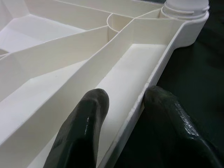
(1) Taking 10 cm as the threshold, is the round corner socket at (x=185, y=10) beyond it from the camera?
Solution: yes
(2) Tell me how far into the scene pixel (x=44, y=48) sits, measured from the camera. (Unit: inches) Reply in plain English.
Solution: In camera coordinates, pixel (x=44, y=48) has a depth of 6.3 in.
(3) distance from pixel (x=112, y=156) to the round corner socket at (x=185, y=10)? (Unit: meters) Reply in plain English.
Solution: The distance separating pixel (x=112, y=156) and the round corner socket at (x=185, y=10) is roughly 0.182 m.
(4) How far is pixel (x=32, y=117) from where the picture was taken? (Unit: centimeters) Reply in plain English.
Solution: From the lens, pixel (x=32, y=117) is about 9.1 cm away.
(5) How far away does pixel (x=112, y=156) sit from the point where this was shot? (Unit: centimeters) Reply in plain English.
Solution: The estimated depth of pixel (x=112, y=156) from the camera is 7.6 cm.
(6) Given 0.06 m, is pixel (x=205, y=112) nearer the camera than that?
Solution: no
